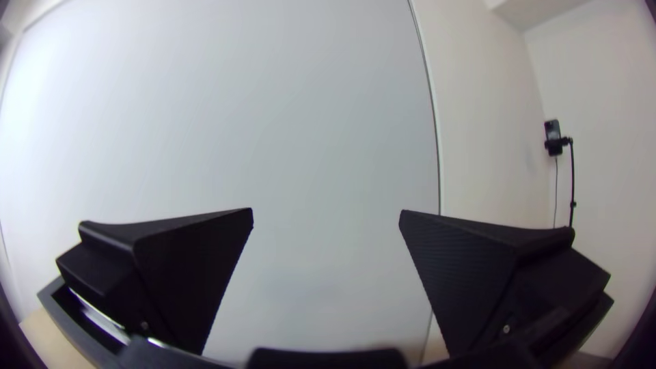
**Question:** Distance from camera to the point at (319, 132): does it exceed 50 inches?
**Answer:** no

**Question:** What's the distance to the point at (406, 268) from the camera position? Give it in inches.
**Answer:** approximately 22.0 inches

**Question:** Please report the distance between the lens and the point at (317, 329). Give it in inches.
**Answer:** approximately 18.8 inches

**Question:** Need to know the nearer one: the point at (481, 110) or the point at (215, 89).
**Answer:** the point at (215, 89)

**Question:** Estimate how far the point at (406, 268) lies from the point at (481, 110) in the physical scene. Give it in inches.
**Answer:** approximately 23.0 inches

